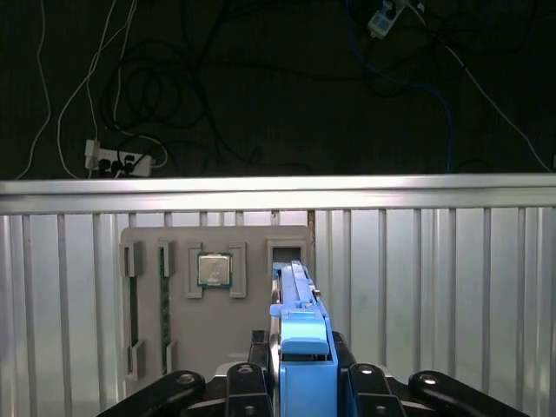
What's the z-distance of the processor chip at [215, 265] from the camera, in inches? 14.3 inches.
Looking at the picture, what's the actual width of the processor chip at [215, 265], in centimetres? 3.5 centimetres.
